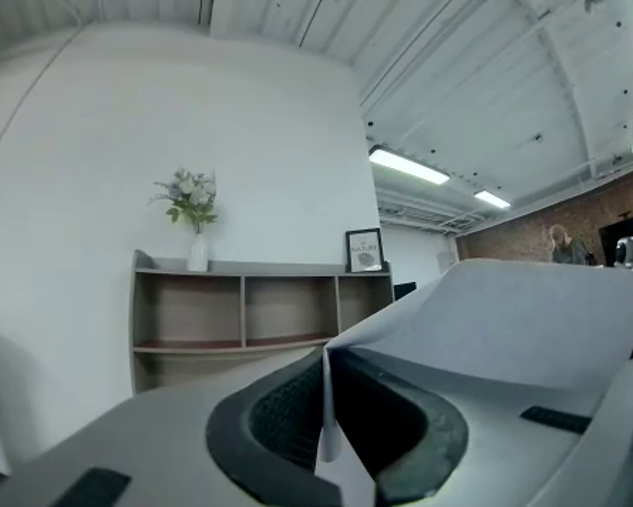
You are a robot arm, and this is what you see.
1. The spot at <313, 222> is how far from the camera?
~93.3 centimetres
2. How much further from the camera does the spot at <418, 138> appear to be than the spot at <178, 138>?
~157.1 centimetres
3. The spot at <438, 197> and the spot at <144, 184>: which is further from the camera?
The spot at <438, 197>
